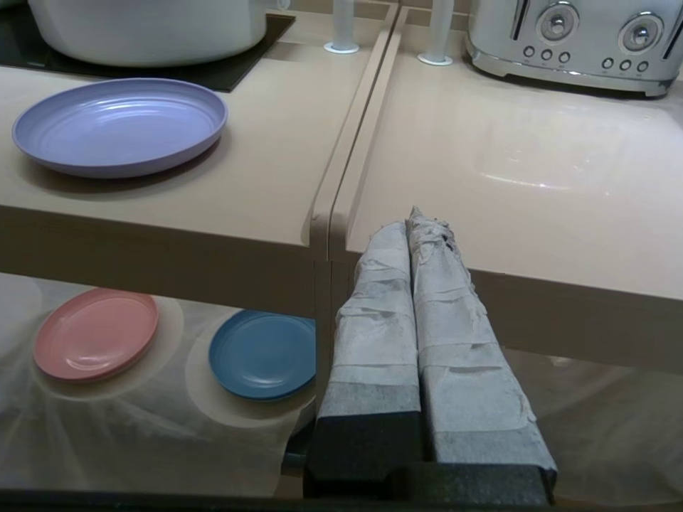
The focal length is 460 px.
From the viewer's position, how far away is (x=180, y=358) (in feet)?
2.554

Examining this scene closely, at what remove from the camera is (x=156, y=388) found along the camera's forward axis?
74.4 cm

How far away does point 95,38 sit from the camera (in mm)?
572

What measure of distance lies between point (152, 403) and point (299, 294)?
0.470 metres

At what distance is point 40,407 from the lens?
74.5cm

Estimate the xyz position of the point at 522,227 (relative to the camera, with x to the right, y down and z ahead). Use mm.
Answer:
(160, -25, 391)

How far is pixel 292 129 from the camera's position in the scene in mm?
507

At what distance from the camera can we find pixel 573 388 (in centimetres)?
61.8

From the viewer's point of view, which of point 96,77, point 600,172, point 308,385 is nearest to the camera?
point 600,172

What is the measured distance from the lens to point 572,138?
1.716 feet

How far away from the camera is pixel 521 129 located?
1.748ft

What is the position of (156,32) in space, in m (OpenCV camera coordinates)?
(-0.225, -0.274, 0.569)

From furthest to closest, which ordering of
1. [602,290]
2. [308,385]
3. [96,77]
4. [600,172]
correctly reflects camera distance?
[308,385]
[96,77]
[600,172]
[602,290]

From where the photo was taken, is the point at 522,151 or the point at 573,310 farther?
the point at 522,151

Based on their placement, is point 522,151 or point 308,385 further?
point 308,385

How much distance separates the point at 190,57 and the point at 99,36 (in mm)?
103

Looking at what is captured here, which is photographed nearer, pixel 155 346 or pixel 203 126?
pixel 203 126

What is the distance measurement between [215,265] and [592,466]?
0.644 metres

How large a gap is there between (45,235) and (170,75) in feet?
0.967

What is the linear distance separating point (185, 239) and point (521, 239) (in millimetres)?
280

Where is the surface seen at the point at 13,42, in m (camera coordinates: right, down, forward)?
(-0.456, -0.299, 0.662)

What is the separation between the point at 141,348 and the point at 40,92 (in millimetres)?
405

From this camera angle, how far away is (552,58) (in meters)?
0.603
